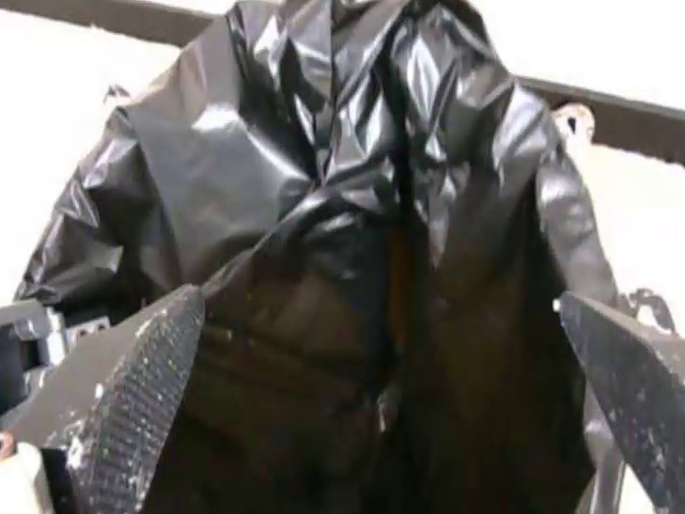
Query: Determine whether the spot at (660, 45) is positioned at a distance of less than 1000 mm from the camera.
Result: yes
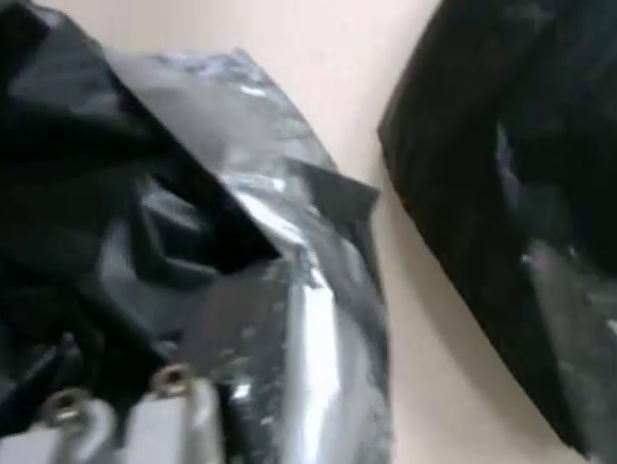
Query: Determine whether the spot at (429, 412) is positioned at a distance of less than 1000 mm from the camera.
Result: yes
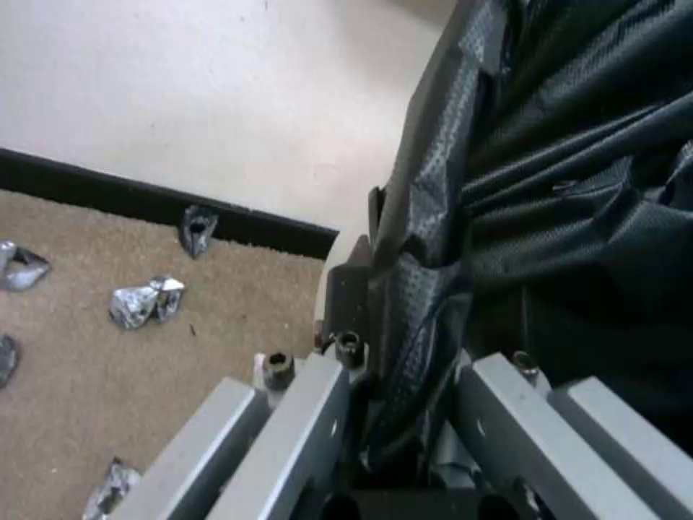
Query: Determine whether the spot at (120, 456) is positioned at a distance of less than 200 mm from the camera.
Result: no
